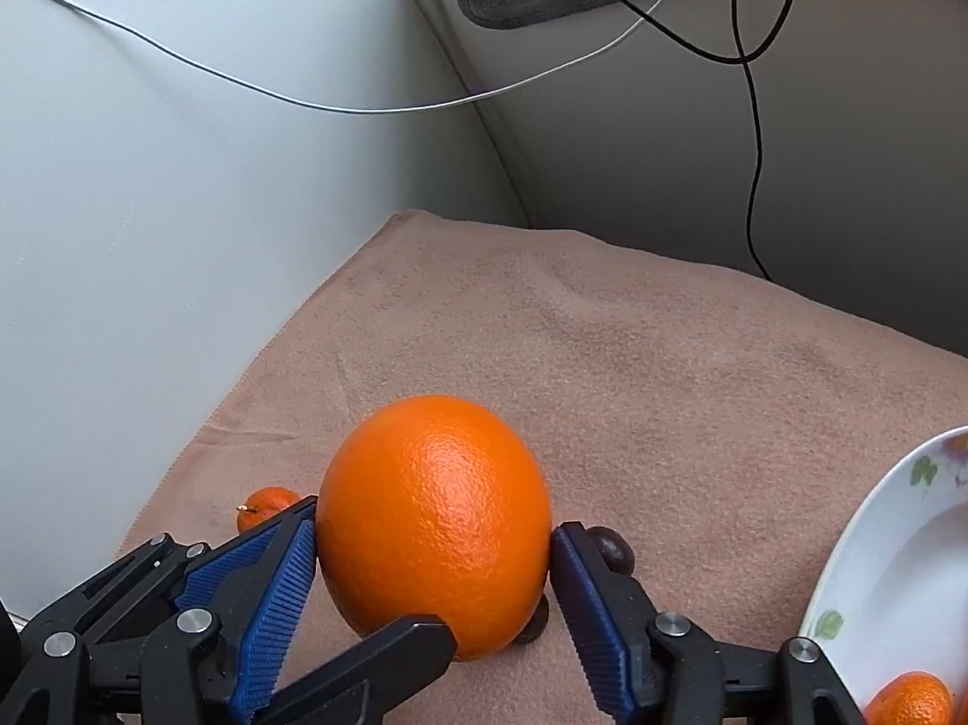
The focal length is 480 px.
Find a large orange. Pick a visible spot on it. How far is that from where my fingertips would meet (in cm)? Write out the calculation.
Where the fingertips would meet: at (431, 537), depth ≈ 12.9 cm
Large orange: at (435, 505), depth ≈ 10.0 cm
Forward = object depth - fingertip depth = 10.0 - 12.9 = -2.9 cm
Right of the fingertips ≈ 0.1 cm
Down from the fingertips ≈ -1.5 cm
Total distance = √(forward² + right² + down²) = √((-2.9)² + 0.1² + (-1.5)²) = 3.3 cm
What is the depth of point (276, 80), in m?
0.282
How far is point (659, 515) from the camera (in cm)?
17.3
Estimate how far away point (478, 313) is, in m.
0.285
